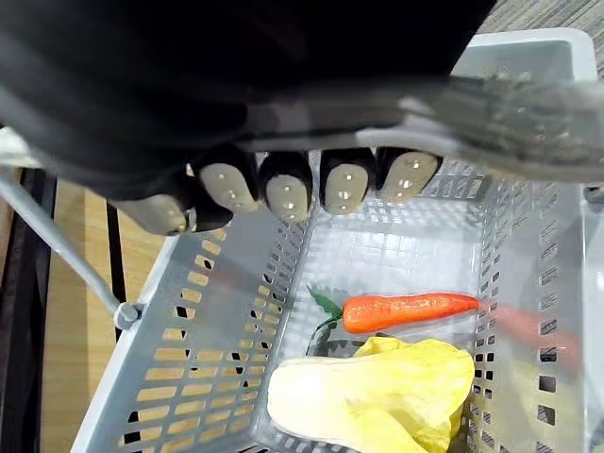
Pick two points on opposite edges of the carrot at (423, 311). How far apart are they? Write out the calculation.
Physical size ≈ 12.5 cm
Edges: (343, 314), (469, 310)
Size in the image = √((469 − 343)² + (314 − 310)²) = 126 px
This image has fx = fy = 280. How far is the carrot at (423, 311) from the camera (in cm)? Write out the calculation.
Depth = focal length × physical size / size in the image = 280 × 12.5 / 126 = 27.8 cm
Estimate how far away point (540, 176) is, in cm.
6.5
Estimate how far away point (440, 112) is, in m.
0.060
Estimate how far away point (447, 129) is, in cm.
6.2
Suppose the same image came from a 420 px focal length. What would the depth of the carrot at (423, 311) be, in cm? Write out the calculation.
Depth = focal length × physical size / size in the image = 420 × 12.5 / 126 = 41.7 cm
